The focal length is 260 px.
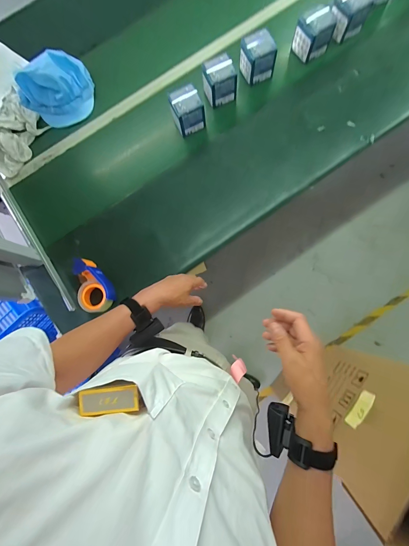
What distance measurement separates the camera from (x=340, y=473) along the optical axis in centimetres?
55.8

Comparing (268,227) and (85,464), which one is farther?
(268,227)

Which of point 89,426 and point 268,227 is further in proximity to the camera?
point 268,227

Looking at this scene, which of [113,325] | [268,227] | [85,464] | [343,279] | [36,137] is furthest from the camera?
[343,279]

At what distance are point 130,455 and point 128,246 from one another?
0.72 metres

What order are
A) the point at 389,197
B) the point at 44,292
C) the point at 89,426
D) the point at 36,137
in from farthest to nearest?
1. the point at 389,197
2. the point at 36,137
3. the point at 44,292
4. the point at 89,426

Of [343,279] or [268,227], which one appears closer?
[268,227]

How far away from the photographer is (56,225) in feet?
2.81

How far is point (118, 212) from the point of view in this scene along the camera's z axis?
0.83 m

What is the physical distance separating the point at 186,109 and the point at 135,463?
0.83 meters

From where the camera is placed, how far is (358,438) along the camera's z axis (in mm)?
573

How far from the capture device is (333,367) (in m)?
0.86

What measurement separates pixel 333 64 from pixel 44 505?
1286mm

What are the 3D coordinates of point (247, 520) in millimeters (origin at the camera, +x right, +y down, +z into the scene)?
(39, 228, 237)

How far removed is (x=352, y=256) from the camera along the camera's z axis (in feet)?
4.61

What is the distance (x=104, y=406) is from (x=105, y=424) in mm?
34

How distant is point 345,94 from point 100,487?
3.818 ft

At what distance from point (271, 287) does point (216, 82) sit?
94.6 centimetres

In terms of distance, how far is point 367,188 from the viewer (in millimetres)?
1524

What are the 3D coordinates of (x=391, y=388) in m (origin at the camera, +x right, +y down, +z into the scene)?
(0.417, 0.256, 0.574)

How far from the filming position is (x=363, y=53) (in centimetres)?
90.7

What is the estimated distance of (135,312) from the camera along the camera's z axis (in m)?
0.49

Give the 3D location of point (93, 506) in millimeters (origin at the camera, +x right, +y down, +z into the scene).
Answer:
(-70, 148, 163)
